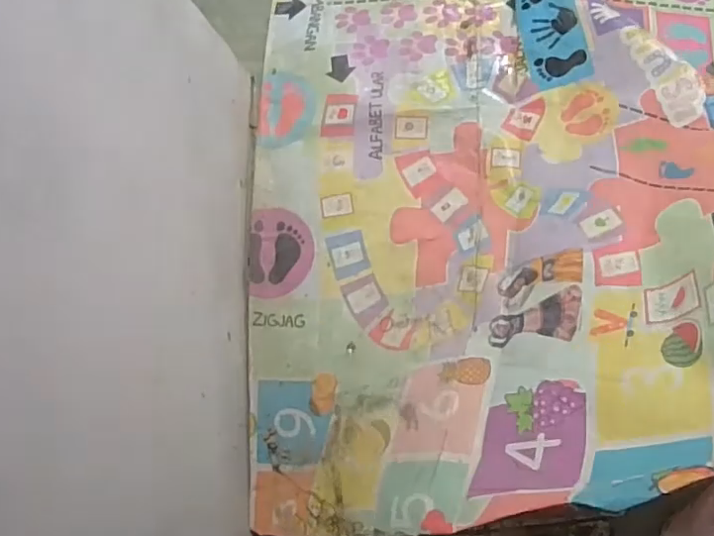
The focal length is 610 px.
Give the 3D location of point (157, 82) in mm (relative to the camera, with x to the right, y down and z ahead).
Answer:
(-379, -335, 1063)

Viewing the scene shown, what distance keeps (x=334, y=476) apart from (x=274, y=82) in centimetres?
95.0

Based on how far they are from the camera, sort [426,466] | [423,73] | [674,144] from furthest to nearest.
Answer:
[423,73] → [674,144] → [426,466]

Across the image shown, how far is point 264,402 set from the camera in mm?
1324

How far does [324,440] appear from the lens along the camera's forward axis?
1.221 meters

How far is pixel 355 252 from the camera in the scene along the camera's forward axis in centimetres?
135.0

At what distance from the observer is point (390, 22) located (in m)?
1.463

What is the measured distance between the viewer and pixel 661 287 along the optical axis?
919 mm

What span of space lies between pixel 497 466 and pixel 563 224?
0.494m

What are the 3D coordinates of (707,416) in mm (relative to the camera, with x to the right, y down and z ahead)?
(487, 224, 750)

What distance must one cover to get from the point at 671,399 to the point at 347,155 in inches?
36.32

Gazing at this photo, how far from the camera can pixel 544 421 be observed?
2.952ft

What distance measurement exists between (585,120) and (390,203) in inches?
18.79

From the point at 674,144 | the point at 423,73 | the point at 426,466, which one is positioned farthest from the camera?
the point at 423,73

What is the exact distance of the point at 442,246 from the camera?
4.189 feet

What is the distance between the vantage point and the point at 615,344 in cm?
90.1

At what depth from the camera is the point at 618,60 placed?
1223mm

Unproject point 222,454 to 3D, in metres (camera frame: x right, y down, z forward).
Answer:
(-0.273, 0.372, 1.161)

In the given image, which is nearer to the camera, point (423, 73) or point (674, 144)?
point (674, 144)

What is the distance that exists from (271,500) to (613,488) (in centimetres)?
76.4

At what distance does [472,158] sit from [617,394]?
0.671 meters
